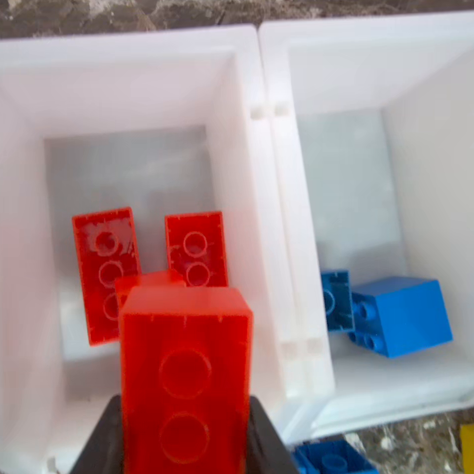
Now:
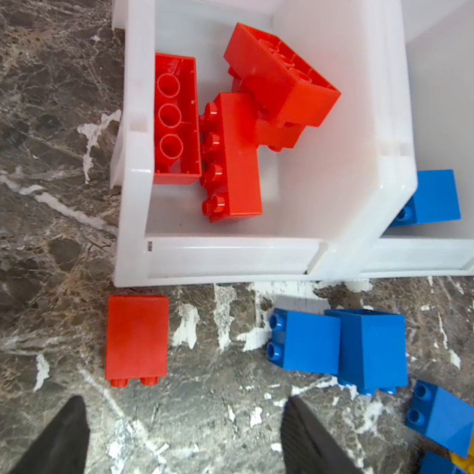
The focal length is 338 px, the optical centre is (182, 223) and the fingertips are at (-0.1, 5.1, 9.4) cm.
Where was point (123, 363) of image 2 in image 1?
out of view
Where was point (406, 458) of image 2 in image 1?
out of view
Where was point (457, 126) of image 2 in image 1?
[444, 219]
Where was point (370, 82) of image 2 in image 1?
[265, 272]
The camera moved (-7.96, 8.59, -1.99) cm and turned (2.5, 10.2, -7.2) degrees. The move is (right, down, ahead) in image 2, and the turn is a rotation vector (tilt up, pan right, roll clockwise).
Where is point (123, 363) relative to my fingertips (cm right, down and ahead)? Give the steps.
In image 1: out of view, so can't triangulate
Depth by eye ≈ 17.1 cm
Right of the camera ≈ -3.0 cm
Down from the camera ≈ 6.6 cm
From the fingertips = (right, down, depth) - fingertips = (-3.0, 6.6, 17.1) - (-0.1, 5.1, 9.4) = (-2.9, 1.5, 7.7) cm
Between the fingers? no
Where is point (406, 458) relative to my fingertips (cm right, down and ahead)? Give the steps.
In image 1: out of view, so can't triangulate
Depth by eye ≈ 23.1 cm
Right of the camera ≈ 15.5 cm
Down from the camera ≈ 15.1 cm
From the fingertips = (right, down, depth) - fingertips = (15.5, 15.1, 23.1) - (-0.1, 5.1, 9.4) = (15.6, 10.0, 13.7) cm
Between the fingers? no
